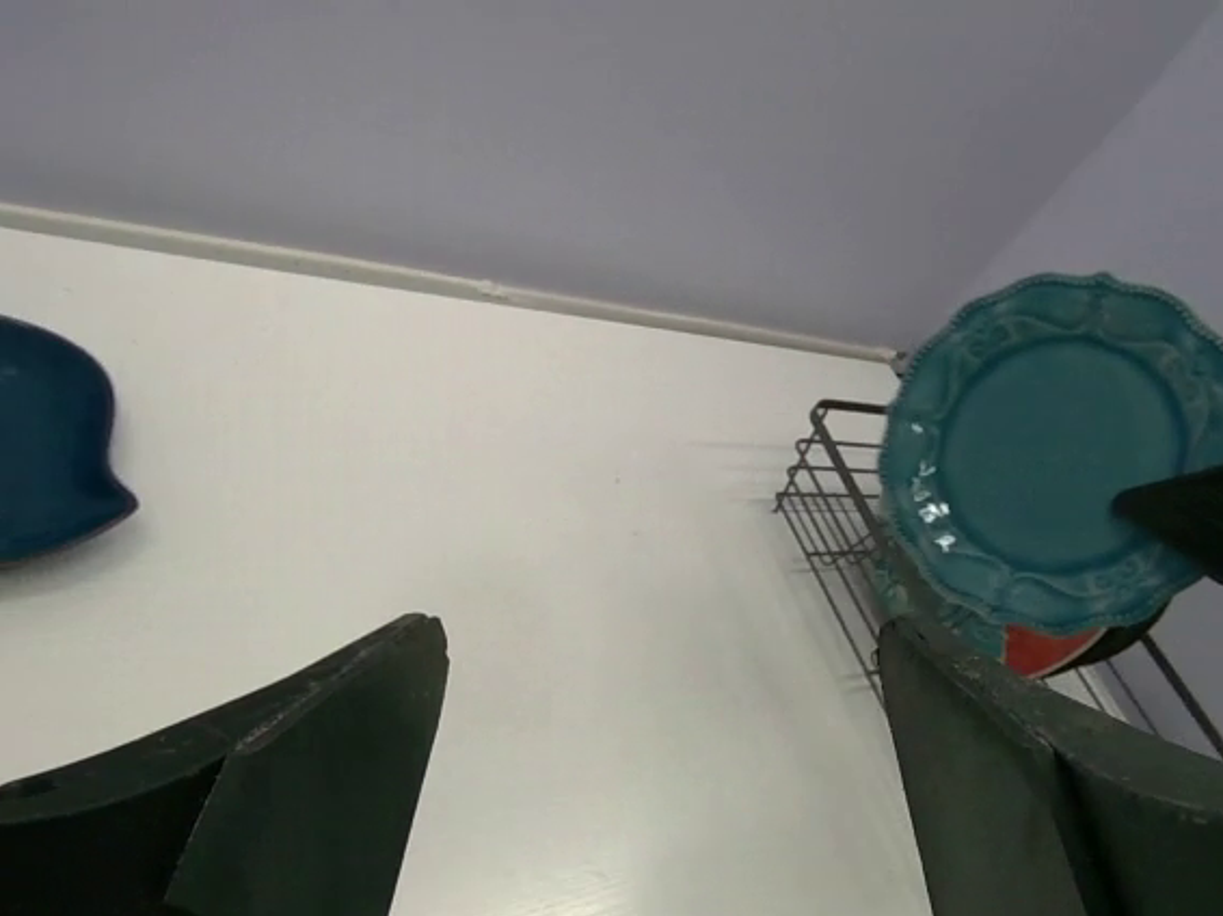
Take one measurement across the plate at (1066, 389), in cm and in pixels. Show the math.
Real size ≈ 20.6 cm
Edges: (987, 618), (1139, 286)
Apparent size = √((1139 - 987)² + (618 - 286)²) = 365 px
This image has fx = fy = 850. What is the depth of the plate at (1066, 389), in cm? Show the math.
Distance from the camera = focal length × real size / apparent size = 850 × 20.6 / 365 = 48.0 cm
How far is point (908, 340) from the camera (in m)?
1.05
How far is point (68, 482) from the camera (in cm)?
42.2
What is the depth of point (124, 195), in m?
0.57
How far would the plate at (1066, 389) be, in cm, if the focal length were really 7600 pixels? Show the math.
Distance from the camera = focal length × real size / apparent size = 7600 × 20.6 / 365 = 428.9 cm
